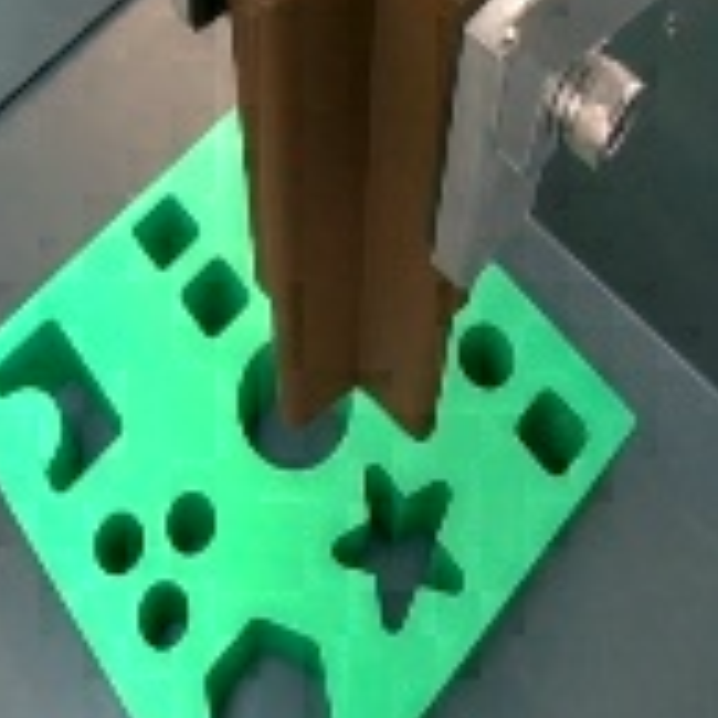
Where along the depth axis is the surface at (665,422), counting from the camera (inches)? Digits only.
18.1
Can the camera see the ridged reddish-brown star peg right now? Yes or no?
Yes
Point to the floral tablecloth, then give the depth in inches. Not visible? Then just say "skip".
skip
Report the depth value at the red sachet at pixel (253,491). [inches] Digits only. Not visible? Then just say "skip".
skip
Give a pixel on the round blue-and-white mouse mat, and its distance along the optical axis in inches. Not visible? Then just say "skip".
skip
